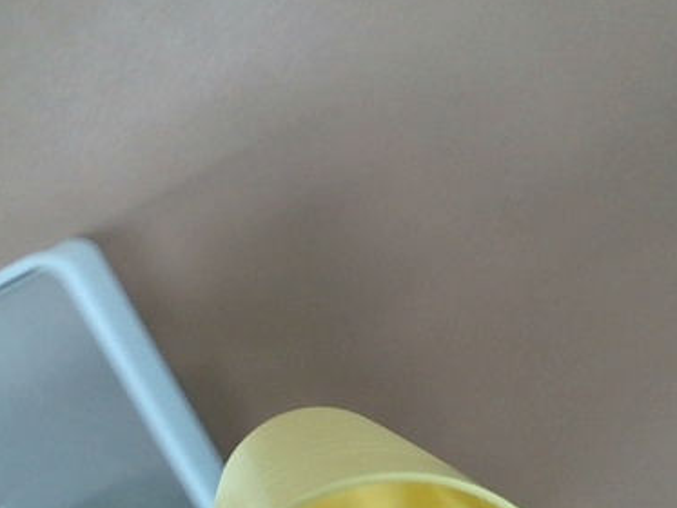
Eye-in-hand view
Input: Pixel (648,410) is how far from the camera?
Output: 42.6 cm
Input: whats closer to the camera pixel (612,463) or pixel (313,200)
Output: pixel (313,200)
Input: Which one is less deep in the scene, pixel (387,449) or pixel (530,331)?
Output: pixel (387,449)
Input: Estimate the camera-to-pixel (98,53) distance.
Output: 32.7 cm
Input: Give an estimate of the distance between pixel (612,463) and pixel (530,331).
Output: 10.3 cm
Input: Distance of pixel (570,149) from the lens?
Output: 38.5 cm
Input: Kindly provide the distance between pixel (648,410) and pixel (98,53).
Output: 36.0 cm
